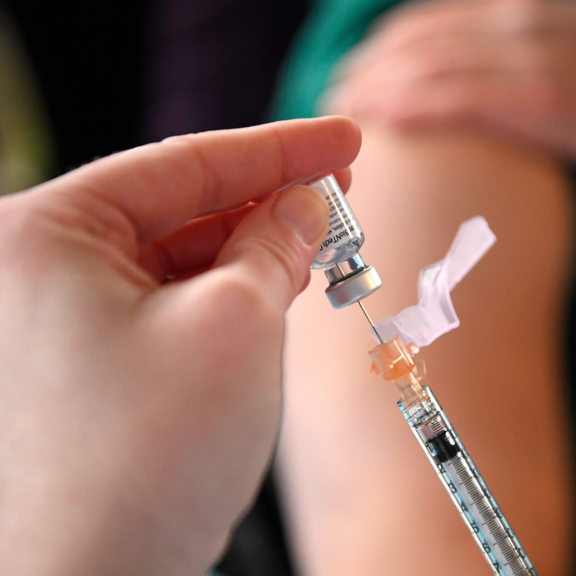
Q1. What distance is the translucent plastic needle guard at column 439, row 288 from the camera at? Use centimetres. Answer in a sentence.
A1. The depth is 19.8 cm.

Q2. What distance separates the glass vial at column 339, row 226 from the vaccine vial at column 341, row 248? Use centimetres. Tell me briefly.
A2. About 0.5 cm apart.

